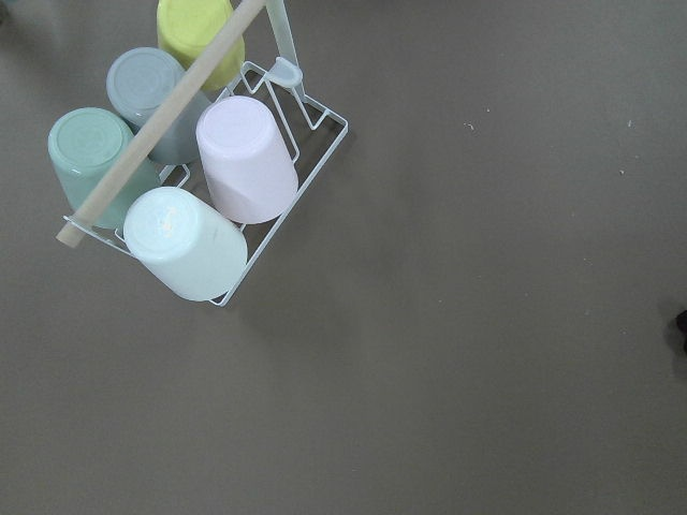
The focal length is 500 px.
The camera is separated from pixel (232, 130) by 36 cm.
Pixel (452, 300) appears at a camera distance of 49 cm.
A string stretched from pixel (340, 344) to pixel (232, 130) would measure 23 cm.
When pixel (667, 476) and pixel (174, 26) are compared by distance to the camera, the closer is pixel (174, 26).
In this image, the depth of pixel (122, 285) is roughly 49 cm.
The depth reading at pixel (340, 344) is 48 cm.
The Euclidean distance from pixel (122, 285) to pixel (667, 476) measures 54 cm.
